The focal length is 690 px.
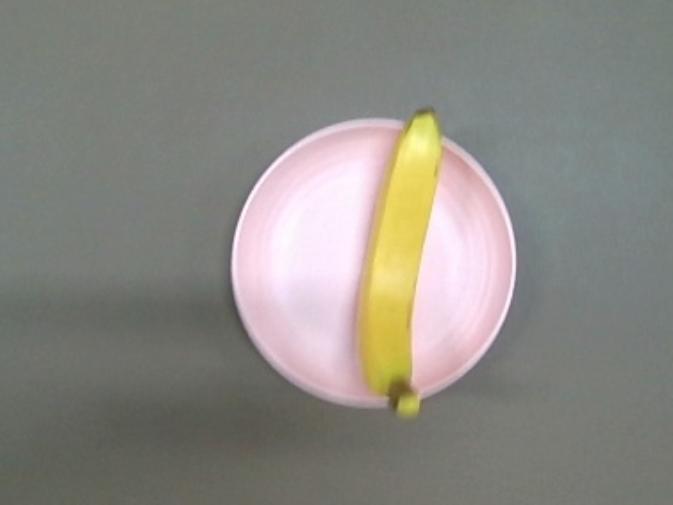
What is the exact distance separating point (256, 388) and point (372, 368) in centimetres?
10.3

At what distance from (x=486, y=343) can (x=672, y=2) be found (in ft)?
0.901

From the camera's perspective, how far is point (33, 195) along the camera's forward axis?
0.509 metres

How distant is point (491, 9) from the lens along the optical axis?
0.502m

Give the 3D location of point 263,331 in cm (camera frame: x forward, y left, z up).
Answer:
(49.6, 5.3, -5.7)

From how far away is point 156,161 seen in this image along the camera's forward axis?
0.508 metres

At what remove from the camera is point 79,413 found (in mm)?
512

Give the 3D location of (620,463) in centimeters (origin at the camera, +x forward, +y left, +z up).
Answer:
(50.7, -21.4, -15.9)

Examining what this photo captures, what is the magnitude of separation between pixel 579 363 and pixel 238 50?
0.337m

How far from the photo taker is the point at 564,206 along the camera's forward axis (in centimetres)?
50.4

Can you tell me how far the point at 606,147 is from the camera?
50.3 centimetres

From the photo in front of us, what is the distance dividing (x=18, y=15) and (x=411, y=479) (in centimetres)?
44.4

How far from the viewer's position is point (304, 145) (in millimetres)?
490

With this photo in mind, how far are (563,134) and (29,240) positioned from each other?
1.300 feet

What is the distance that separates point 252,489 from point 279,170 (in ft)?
0.784

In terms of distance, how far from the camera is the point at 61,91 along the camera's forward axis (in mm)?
508

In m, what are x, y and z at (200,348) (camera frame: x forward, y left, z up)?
(0.510, 0.101, -0.072)

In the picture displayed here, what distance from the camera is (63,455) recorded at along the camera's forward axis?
0.513 meters
